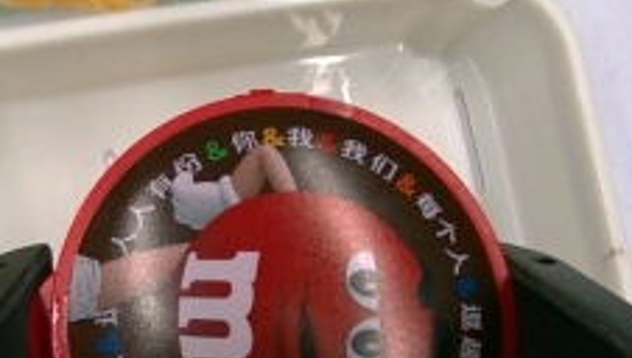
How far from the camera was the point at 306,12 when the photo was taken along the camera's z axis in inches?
6.90

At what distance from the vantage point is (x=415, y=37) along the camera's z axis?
0.213 m

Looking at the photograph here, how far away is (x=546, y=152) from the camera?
0.208 metres

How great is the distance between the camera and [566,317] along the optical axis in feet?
0.264

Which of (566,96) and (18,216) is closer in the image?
(18,216)

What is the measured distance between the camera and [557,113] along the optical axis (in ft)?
0.663

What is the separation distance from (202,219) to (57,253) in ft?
0.363

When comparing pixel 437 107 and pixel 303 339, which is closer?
pixel 303 339

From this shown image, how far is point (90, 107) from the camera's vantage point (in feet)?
0.599

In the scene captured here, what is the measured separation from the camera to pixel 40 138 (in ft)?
0.578

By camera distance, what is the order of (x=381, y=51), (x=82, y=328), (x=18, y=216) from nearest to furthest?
1. (x=82, y=328)
2. (x=18, y=216)
3. (x=381, y=51)

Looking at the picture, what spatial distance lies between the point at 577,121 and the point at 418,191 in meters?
0.126

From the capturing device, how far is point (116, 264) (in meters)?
0.078

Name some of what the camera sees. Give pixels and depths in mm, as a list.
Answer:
- round red candy tub (278, 328): 80 mm

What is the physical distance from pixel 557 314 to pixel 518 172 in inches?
5.72

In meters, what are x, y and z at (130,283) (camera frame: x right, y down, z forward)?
(-0.025, 0.014, 0.078)

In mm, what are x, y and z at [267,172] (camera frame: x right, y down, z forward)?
(-7, -1, 84)

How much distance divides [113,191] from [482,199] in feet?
0.540
